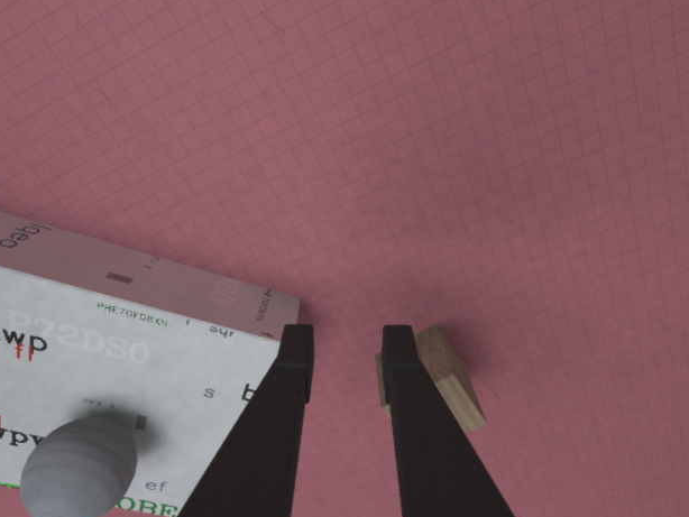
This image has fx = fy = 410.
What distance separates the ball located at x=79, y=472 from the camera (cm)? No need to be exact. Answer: Around 16 centimetres.
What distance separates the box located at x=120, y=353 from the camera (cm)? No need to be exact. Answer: Around 18 centimetres.
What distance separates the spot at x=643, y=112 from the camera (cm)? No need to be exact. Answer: Around 17 centimetres.
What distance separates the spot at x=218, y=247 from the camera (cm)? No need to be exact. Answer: Around 20 centimetres.
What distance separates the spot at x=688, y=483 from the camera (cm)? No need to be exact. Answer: Around 29 centimetres.
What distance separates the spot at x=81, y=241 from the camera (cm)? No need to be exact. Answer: Around 19 centimetres.
